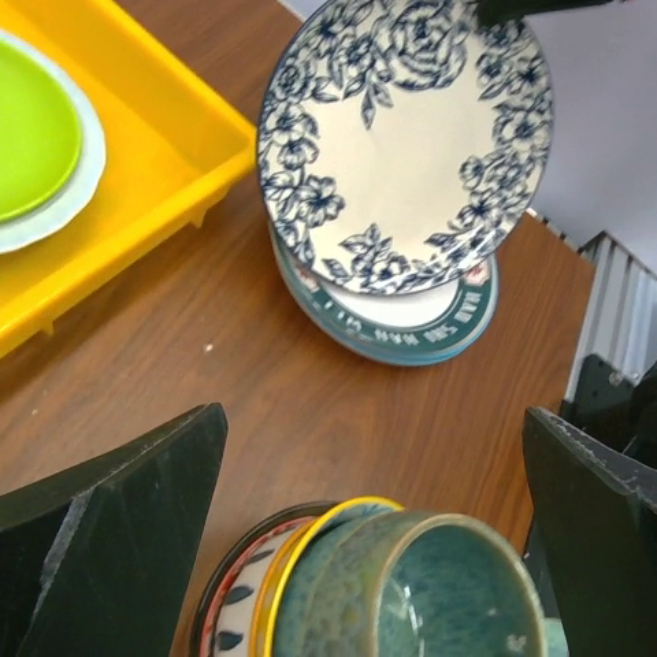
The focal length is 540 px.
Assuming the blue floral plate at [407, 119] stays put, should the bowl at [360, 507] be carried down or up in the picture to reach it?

up

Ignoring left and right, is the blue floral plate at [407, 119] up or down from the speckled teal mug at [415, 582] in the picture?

up

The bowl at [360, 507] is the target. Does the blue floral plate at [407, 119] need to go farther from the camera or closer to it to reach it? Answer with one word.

closer

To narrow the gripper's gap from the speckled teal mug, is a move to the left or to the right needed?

right

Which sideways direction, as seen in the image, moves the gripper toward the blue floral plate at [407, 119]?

right

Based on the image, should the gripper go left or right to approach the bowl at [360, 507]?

left

